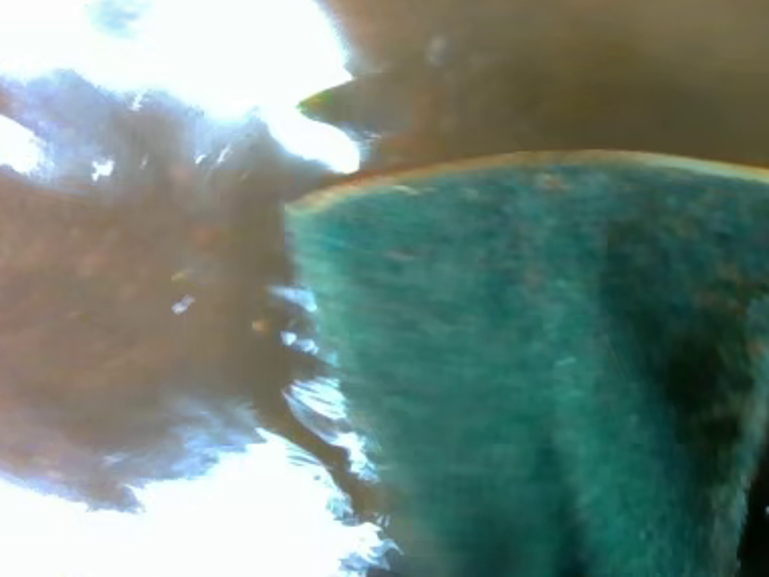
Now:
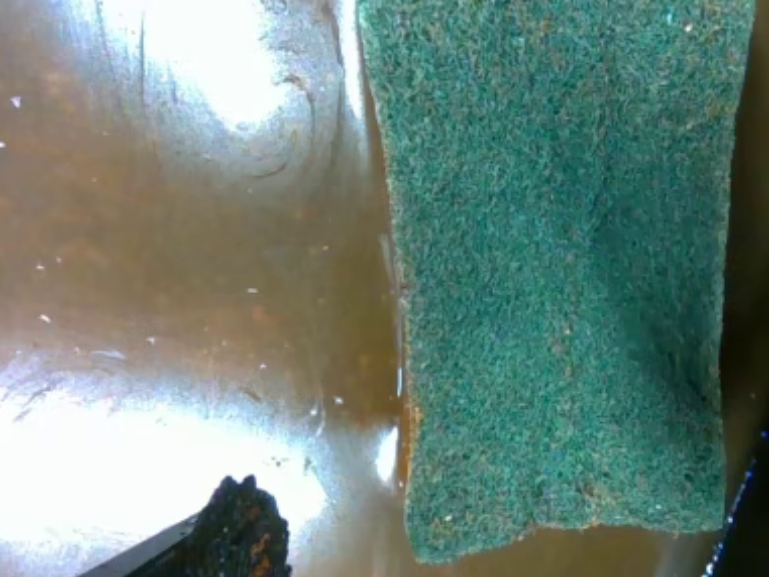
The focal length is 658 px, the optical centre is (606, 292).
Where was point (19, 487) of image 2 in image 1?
out of view
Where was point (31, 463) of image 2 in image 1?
out of view
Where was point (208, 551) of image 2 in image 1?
on the gripper
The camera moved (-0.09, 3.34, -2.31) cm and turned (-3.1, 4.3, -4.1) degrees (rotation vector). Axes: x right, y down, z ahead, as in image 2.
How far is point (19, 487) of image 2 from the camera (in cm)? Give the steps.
In image 1: out of view, so can't triangulate
Depth by eye ≈ 11.5 cm
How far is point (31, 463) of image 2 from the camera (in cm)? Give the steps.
In image 1: out of view, so can't triangulate
Depth by eye ≈ 11.5 cm
